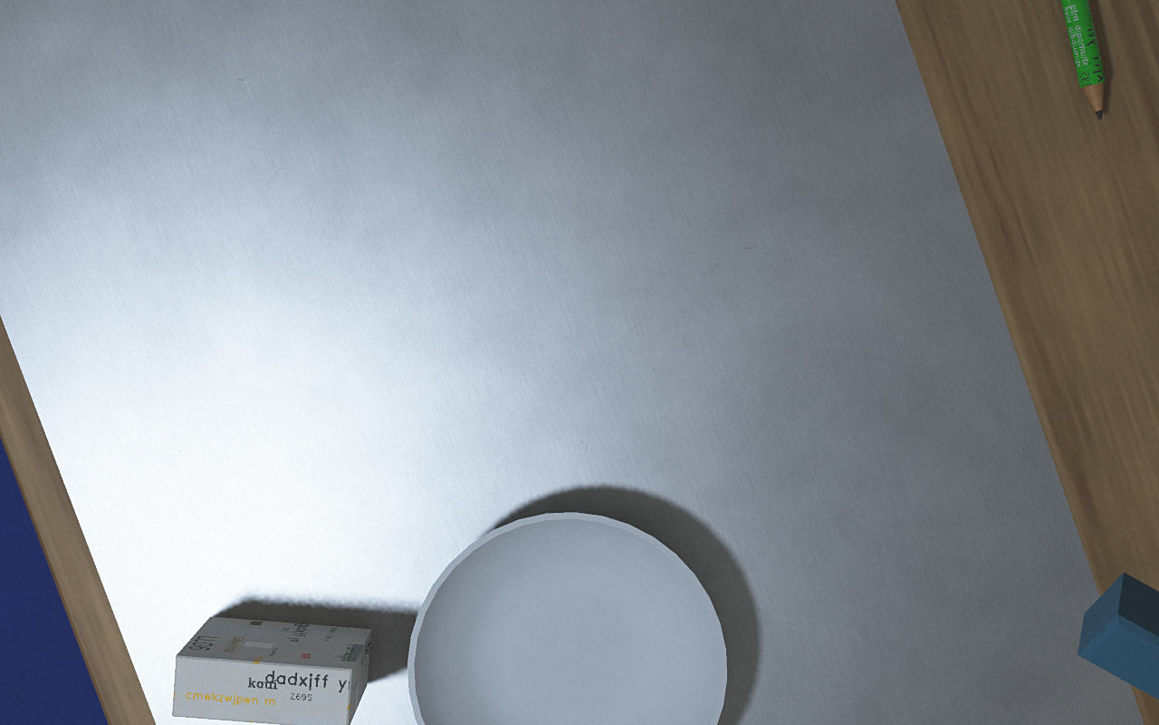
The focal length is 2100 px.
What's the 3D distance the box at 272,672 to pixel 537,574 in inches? 5.4in
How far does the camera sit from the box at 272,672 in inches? 34.6in
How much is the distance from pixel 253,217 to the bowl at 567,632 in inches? 9.3in
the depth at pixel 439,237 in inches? 37.4in
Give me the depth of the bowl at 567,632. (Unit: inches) 37.8in
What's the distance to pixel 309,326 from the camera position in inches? 37.5in
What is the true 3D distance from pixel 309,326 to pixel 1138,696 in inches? 16.4in
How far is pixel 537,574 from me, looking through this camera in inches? 37.6in
